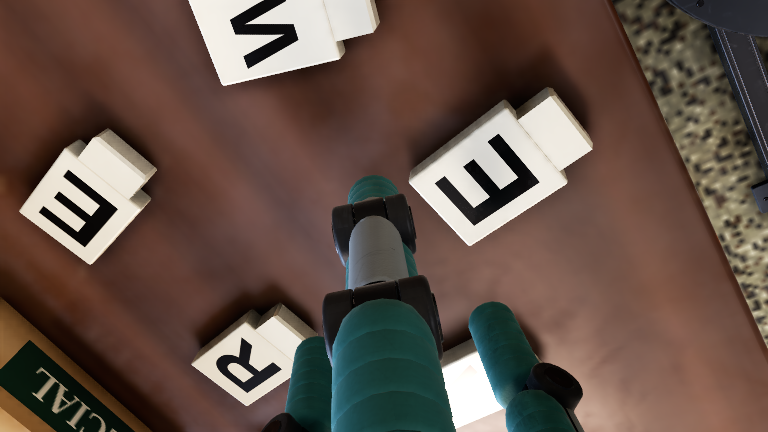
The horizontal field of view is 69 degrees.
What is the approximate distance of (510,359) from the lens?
0.16 meters

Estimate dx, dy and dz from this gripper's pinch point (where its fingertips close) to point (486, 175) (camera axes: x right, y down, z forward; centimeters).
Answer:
(3.2, -4.5, 2.3)

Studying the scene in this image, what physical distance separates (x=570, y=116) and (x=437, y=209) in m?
0.06

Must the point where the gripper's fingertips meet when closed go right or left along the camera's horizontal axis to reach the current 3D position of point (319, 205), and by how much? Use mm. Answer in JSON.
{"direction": "left", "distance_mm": 30}

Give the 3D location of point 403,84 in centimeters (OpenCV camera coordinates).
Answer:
(0.7, -4.6, 19.4)

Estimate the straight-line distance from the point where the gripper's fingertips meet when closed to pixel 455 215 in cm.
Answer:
5.1

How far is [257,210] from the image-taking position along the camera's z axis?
229 millimetres

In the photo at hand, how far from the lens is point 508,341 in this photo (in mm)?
167

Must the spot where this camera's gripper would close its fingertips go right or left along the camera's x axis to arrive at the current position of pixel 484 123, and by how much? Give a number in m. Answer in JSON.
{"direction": "right", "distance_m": 0.030}

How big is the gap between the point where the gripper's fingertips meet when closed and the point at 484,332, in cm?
2.8

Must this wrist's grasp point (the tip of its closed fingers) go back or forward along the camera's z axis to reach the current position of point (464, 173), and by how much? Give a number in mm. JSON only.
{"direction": "forward", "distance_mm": 24}

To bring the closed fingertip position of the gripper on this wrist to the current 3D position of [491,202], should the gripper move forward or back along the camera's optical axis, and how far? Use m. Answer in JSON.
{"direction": "forward", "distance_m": 0.028}

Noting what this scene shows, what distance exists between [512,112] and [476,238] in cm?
5.0

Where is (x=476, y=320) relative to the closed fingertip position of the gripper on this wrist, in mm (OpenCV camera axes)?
(26, 4, 10)

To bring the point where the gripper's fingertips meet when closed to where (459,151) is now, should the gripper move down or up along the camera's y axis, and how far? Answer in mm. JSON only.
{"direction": "up", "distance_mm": 53}

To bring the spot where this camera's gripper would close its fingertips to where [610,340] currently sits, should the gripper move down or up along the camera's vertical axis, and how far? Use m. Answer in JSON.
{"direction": "down", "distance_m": 0.022}

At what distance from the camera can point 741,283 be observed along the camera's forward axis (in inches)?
43.34

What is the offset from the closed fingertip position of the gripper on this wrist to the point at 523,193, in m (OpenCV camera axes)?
(0.046, -0.039, 0.025)

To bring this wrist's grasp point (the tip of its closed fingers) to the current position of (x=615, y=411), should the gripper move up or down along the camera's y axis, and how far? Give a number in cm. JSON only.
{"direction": "down", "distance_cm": 6.0}

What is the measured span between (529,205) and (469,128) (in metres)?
0.04
